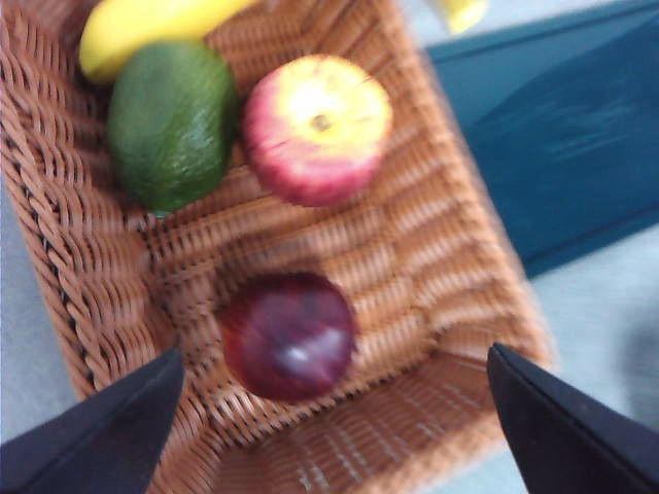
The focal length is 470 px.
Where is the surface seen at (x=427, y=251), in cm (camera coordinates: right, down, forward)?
(4.9, 0.2, 25.4)

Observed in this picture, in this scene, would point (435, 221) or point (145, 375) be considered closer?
point (145, 375)

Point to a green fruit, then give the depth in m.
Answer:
(170,124), 0.206 m

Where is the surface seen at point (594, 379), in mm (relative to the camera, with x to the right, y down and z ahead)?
(162, 83, 297)

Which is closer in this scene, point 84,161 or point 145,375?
point 145,375

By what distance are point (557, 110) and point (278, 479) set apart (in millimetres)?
290

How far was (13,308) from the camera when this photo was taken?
0.24 metres

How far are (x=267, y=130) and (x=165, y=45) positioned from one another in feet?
0.21

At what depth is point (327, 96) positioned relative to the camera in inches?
8.28

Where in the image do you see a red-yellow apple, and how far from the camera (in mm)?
(317, 128), 208 mm

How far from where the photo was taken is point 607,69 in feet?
1.12

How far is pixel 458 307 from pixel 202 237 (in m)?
0.14

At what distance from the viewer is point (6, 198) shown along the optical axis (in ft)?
0.80

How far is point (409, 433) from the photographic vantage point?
0.22 meters

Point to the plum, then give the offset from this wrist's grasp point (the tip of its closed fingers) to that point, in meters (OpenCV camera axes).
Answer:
(290, 333), offset (-0.020, 0.006, 0.069)

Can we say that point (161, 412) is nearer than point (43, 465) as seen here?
No

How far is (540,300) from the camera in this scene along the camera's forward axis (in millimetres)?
299

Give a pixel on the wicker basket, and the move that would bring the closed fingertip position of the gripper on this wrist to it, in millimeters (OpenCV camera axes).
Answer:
(432,258), offset (51, -24, 130)

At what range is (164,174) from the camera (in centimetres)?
21.1

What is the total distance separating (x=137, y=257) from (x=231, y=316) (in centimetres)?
6.6

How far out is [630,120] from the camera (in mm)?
336
